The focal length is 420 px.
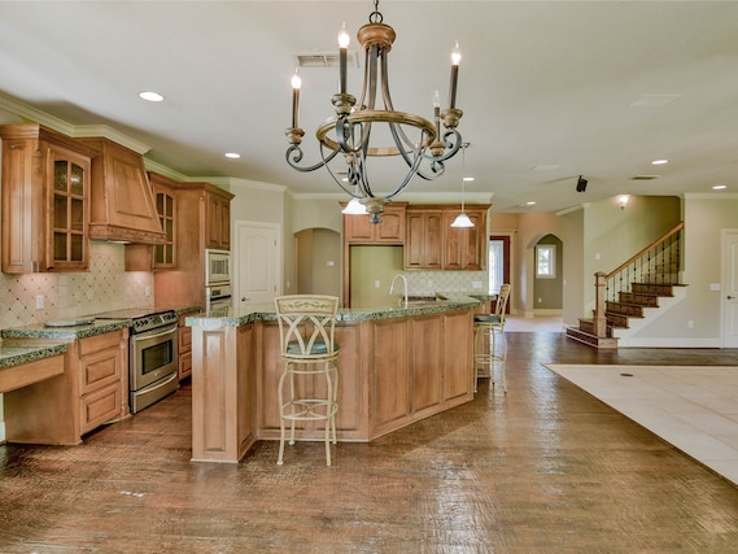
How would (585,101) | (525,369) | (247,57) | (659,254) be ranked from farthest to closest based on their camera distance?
(659,254) → (525,369) → (585,101) → (247,57)

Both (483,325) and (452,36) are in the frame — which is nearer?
(452,36)

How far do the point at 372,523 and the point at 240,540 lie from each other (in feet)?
2.24

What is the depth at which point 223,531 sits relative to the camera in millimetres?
2174

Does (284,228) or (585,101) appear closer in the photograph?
(585,101)

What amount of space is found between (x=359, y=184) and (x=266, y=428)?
84.7 inches

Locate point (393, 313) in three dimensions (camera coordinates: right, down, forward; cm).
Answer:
(20, 30, 338)

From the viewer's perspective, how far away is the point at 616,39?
2.39 m

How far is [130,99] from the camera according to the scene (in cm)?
332

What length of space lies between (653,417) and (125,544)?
426 cm

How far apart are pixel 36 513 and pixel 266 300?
4.30 meters

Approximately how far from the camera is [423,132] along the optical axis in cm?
195

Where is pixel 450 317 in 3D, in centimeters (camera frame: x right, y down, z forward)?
(78, 38, 395)

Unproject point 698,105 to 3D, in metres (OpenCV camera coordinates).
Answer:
(2.67, -1.39, 3.34)

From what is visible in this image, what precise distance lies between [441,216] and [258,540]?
217 inches

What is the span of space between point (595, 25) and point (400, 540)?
2913mm

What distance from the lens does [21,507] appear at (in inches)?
94.2

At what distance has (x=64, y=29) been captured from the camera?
92.9 inches

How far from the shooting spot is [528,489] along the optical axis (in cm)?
257

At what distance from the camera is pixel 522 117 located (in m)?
3.63

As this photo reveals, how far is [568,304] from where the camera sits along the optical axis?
923 cm

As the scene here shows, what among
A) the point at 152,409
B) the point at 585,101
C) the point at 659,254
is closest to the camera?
the point at 585,101

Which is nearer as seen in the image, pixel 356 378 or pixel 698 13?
pixel 698 13
